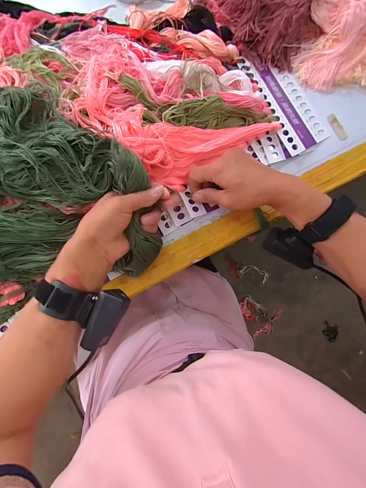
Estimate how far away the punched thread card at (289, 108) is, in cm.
35.5
